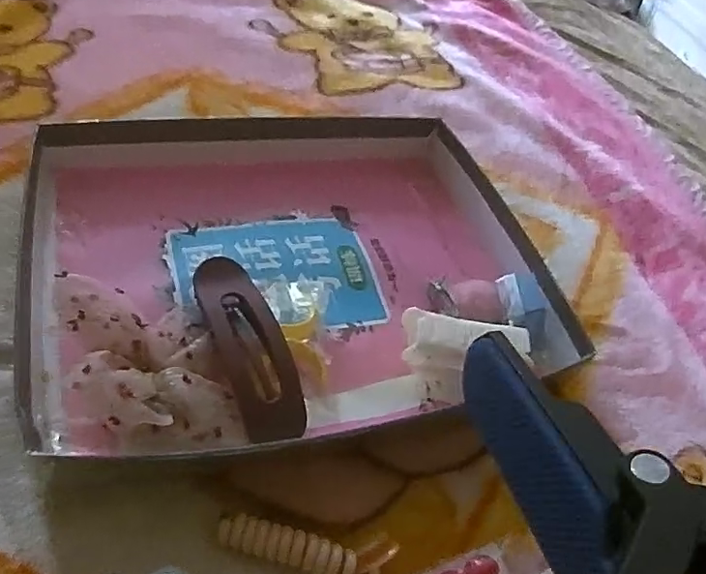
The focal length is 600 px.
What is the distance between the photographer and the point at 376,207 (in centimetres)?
42.0

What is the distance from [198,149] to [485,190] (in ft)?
0.68

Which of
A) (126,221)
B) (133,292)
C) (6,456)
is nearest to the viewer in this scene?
(6,456)

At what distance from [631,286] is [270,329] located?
30.5cm

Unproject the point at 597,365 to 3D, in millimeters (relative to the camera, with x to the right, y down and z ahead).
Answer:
(168, 58, 383)

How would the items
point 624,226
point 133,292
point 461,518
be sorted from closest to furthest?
point 461,518, point 133,292, point 624,226

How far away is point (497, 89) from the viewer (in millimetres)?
574

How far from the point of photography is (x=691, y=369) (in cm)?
40.1

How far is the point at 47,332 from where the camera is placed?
28.4 centimetres

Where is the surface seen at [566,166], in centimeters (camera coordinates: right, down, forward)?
(20.0, -10.1, 52.0)

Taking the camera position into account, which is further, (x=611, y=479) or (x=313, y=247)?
(x=313, y=247)

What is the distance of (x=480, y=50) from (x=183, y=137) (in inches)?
15.68

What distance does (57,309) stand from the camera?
0.25 m

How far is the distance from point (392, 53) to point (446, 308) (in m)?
0.33

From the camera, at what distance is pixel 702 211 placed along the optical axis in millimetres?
540

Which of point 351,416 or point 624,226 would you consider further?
point 624,226

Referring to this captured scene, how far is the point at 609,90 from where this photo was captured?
650 millimetres

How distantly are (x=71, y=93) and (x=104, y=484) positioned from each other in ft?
1.03

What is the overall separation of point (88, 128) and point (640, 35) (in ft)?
2.94

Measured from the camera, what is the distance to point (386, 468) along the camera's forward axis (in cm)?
30.0

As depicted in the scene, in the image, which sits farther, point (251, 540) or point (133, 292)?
point (133, 292)

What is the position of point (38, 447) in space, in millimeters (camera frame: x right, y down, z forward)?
(-127, 73, 220)

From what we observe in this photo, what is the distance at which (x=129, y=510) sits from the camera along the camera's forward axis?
24.6cm
